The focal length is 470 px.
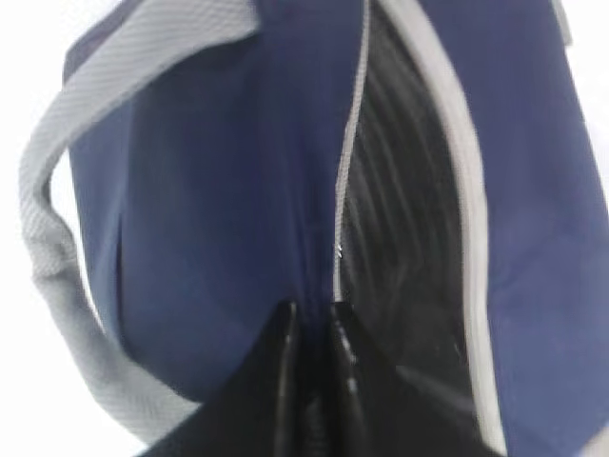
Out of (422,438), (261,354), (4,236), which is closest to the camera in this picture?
(422,438)

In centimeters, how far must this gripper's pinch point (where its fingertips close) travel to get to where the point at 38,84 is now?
23.3

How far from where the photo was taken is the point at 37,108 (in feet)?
0.865

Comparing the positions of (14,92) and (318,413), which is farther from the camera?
(14,92)

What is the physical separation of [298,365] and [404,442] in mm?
36

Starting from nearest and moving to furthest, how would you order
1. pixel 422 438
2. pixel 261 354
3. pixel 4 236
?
pixel 422 438, pixel 261 354, pixel 4 236

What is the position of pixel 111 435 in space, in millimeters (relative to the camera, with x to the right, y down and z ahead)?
(-111, 128, 272)

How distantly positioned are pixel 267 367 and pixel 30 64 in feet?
0.839

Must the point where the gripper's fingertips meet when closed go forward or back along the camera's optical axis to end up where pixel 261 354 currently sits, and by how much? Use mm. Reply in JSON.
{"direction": "back", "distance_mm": 31}

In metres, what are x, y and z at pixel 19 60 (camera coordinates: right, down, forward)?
(-0.158, -0.084, 0.261)

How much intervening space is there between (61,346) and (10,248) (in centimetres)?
6.0

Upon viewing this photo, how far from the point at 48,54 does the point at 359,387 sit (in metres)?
0.271

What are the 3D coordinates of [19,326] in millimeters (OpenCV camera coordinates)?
(-154, 61, 254)

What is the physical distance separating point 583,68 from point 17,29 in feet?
1.645

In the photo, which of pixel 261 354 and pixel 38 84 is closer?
pixel 261 354

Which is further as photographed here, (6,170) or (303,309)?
(6,170)

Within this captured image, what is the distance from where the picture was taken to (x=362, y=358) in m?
0.088

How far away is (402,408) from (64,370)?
248mm

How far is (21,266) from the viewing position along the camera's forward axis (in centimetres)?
25.6

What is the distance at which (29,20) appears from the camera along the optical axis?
0.868 feet

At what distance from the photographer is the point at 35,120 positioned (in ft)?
0.863

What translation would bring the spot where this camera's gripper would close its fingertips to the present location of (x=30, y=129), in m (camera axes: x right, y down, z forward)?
(-0.154, -0.078, 0.141)

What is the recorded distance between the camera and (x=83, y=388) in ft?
0.874

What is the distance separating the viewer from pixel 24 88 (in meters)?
0.262

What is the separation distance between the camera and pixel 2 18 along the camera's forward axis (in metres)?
0.259

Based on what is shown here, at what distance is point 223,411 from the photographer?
7.1 cm
